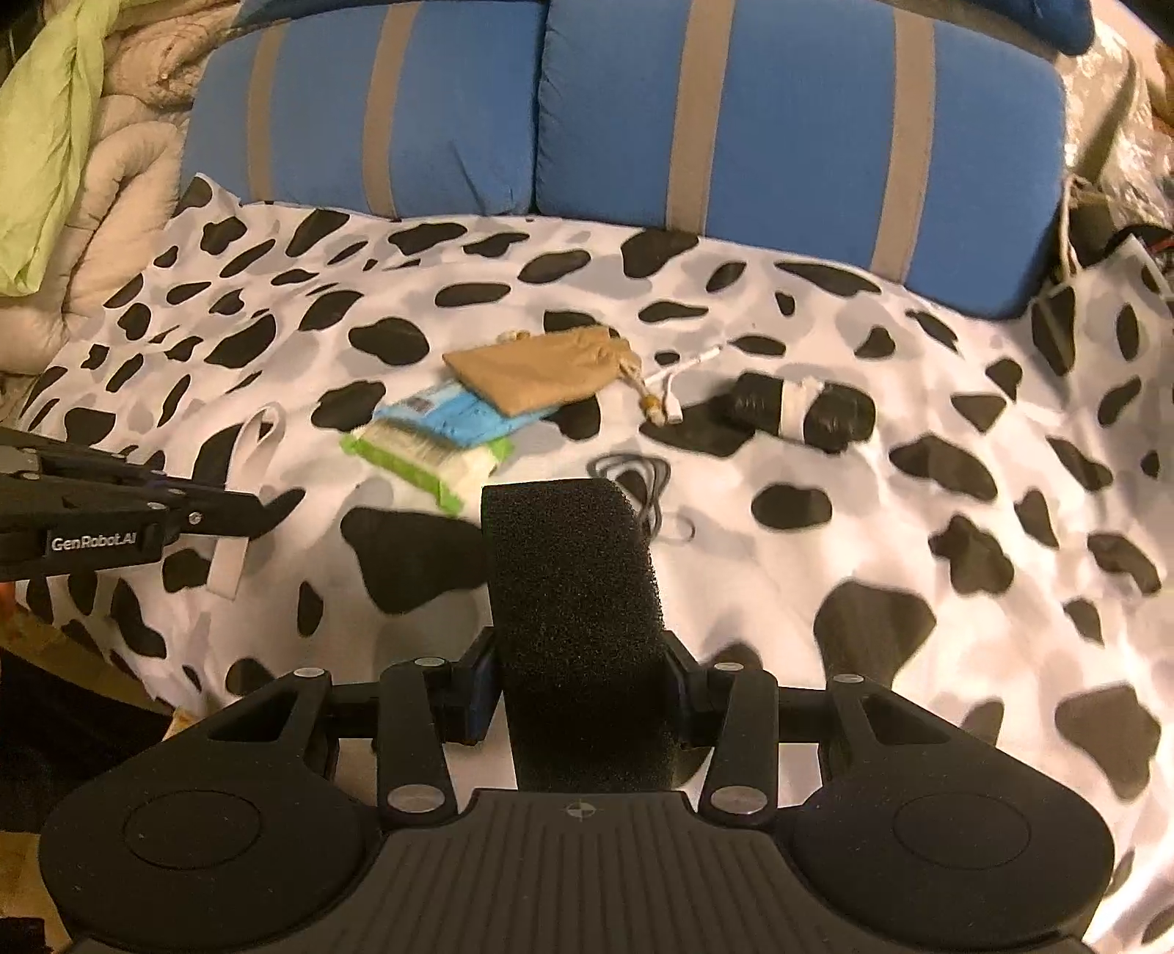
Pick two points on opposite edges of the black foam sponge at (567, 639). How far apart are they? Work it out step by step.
True span ≈ 3.6 cm
Edge pixels: (495, 648), (662, 628)
Span in the image = √((662 - 495)² + (648 - 628)²) = 168 px
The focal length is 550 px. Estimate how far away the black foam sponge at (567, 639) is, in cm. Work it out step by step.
Depth = focal length × true span / span in the image = 550 × 3.6 / 168 = 11.8 cm
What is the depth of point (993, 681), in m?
0.232
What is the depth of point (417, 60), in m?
0.470
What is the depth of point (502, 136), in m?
0.521
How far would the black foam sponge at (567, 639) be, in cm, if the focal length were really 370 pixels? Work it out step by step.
Depth = focal length × true span / span in the image = 370 × 3.6 / 168 = 7.9 cm
